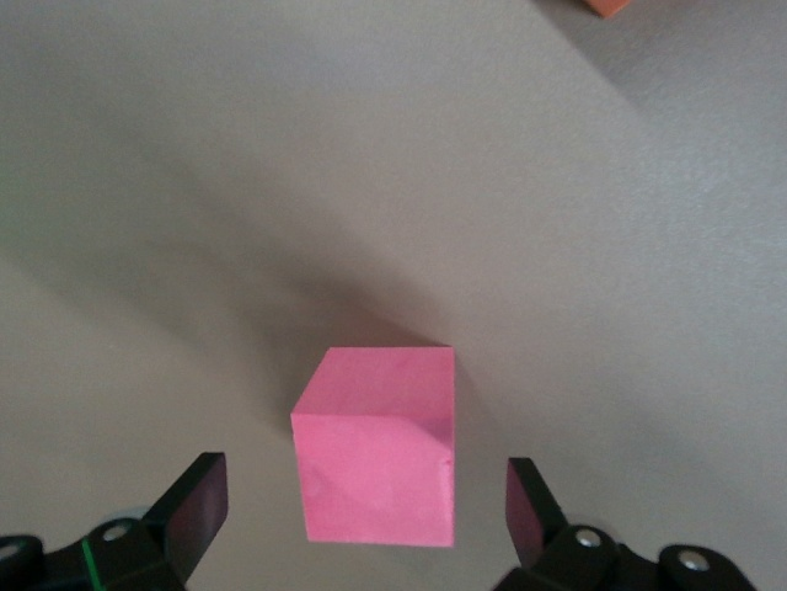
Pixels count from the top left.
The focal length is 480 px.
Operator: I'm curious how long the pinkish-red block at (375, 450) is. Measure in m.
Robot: 0.080 m end to end.
